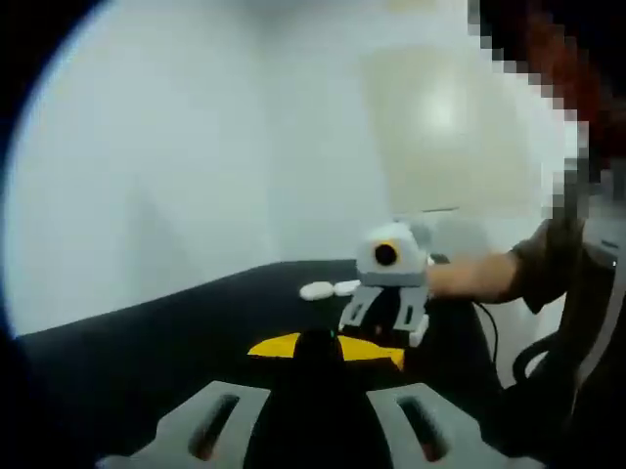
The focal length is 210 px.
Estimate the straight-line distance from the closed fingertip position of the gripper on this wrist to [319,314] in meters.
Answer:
0.194

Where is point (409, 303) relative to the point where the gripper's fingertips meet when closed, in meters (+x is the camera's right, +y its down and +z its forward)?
(0.095, 0.013, 0.069)

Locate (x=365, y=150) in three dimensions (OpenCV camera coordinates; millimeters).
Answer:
(169, -333, 698)

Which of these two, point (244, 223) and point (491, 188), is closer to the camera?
point (491, 188)

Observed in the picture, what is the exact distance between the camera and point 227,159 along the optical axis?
693 millimetres

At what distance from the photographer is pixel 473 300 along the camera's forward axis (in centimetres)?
23.8

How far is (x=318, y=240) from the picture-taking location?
84.4 cm

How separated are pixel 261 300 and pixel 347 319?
0.807 ft

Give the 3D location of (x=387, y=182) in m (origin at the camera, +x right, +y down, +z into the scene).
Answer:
(0.240, -0.208, 0.680)

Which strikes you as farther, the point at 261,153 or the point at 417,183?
the point at 261,153

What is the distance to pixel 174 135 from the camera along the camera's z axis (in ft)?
1.574

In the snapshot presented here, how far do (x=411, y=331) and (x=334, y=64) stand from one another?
100.9cm

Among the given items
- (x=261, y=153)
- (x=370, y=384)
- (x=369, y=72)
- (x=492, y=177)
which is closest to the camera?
(x=370, y=384)

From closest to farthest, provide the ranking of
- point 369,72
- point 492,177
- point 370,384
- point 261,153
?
point 370,384 → point 492,177 → point 369,72 → point 261,153

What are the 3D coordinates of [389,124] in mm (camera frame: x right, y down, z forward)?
(255, -424, 635)

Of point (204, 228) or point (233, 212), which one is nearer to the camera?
point (204, 228)

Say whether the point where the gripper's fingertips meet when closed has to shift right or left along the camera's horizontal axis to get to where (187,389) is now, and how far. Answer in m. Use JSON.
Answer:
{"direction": "left", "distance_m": 0.123}

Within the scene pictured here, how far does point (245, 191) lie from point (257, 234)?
0.184 m

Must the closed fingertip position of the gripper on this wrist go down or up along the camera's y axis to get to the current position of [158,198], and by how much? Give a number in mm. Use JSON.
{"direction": "up", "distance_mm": 174}

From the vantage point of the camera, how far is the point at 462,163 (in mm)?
538

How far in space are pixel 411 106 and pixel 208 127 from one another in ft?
2.432

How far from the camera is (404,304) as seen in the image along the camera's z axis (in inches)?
7.63

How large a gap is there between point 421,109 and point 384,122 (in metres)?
0.150

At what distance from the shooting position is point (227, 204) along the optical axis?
70.0cm

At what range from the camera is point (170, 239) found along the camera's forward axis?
1.636ft

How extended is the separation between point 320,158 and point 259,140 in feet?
1.019

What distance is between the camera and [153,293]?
430mm
